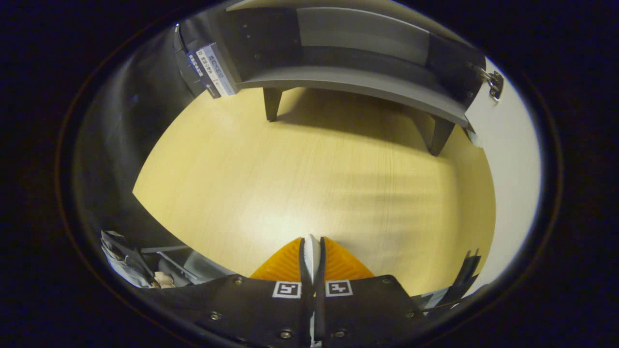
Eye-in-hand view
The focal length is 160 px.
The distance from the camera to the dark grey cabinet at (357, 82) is 16 cm.
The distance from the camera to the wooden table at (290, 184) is 24 cm.
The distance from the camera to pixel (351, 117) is 29 cm.
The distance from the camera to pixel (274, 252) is 20 cm.
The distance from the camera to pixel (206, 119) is 35 cm.
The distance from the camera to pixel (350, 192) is 23 cm.
